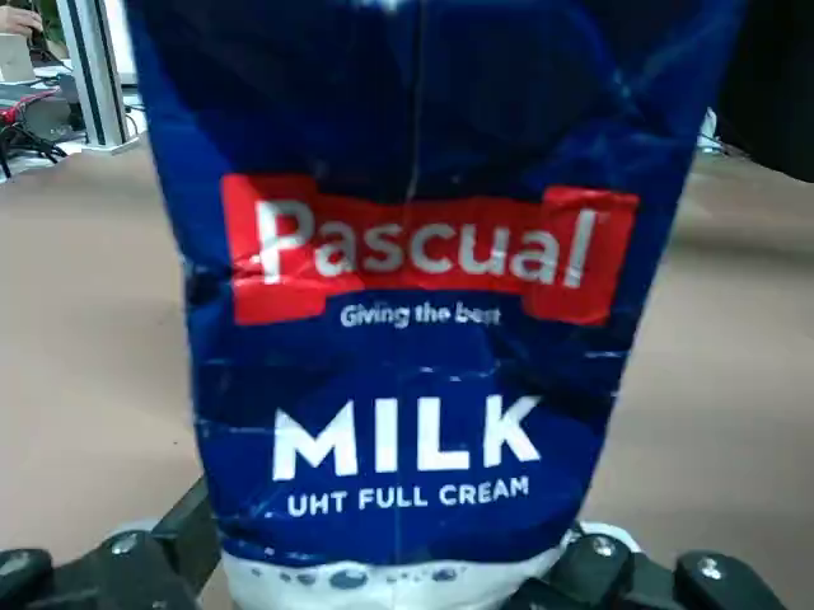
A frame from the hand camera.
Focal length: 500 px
What move do the gripper fingers need, in their own frame, to reach the milk at 407,356? Give it in inches.
Answer: right: 0.4, up: 2.2, back: 3.2
